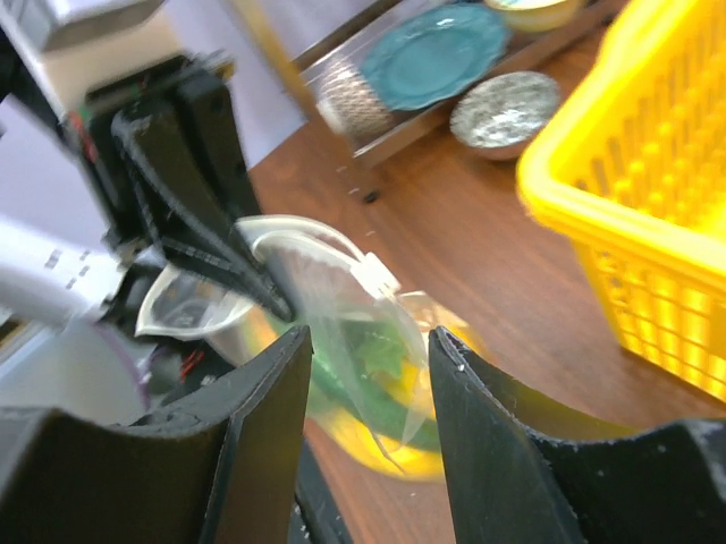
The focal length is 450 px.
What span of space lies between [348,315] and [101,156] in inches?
4.83

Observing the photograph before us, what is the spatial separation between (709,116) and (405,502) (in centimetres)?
38.7

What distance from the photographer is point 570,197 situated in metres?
0.20

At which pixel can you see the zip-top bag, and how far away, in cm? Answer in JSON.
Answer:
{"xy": [340, 306], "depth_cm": 20.7}

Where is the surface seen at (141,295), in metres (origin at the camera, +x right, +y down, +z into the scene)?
(-0.261, 0.018, 0.501)

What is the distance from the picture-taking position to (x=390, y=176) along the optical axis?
2.013 feet

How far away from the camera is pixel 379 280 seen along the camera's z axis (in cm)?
17.8

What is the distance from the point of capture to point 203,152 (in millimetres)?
200

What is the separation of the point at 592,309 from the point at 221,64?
0.36 m

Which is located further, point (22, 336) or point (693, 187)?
point (22, 336)

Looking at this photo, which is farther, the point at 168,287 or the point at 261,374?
the point at 168,287

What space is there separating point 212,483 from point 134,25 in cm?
18.1

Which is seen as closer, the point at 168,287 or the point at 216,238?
the point at 216,238

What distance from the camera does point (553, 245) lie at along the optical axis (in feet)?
1.50

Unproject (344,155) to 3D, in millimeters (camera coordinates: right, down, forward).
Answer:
(-34, -151, 548)

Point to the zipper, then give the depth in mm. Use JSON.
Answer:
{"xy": [373, 274], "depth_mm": 180}

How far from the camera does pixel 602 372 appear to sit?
37.9cm

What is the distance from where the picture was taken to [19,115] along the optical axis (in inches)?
23.25

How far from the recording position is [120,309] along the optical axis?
48.6 cm
